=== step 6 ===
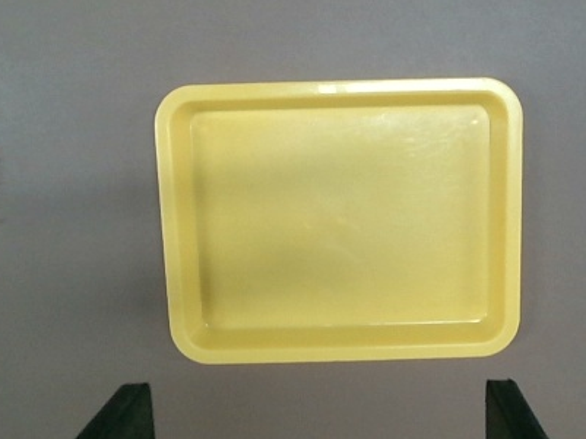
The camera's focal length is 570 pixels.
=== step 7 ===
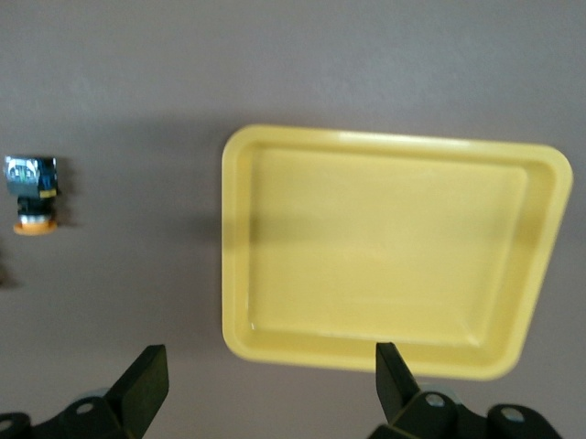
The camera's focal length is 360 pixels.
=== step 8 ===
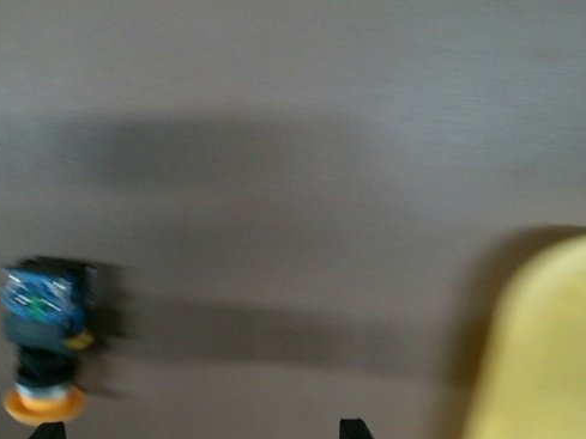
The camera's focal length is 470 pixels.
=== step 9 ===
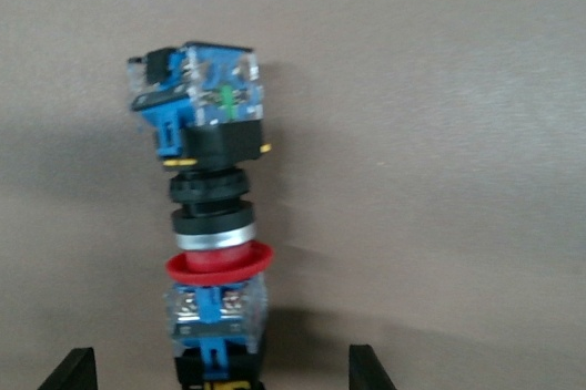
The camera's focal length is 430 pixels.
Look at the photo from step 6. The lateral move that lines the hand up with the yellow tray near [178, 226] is 15.1 cm left.
